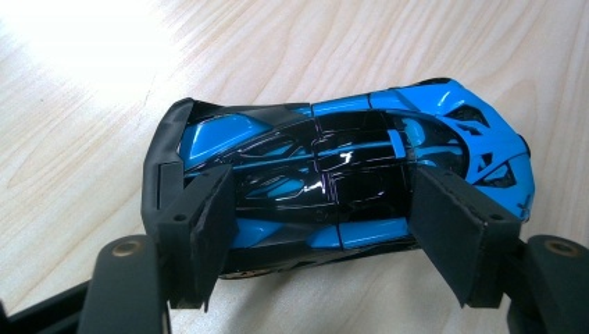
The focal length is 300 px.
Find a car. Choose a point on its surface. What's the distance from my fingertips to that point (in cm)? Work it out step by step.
Where the fingertips would meet: at (320, 187), depth ~ 11.4 cm
Car: at (324, 157), depth ~ 10.9 cm
Ahead = object depth - fingertip depth = 10.9 - 11.4 = -0.5 cm
Right of the fingertips ~ 0.1 cm
Down from the fingertips ~ -1.1 cm
Straight-line distance = sqrt(ahead**2 + right**2 + down**2) = sqrt((-0.5)**2 + 0.1**2 + (-1.1)**2) = 1.2 cm
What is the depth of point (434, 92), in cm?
12.9
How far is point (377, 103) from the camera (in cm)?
12.5
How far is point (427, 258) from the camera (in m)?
0.12
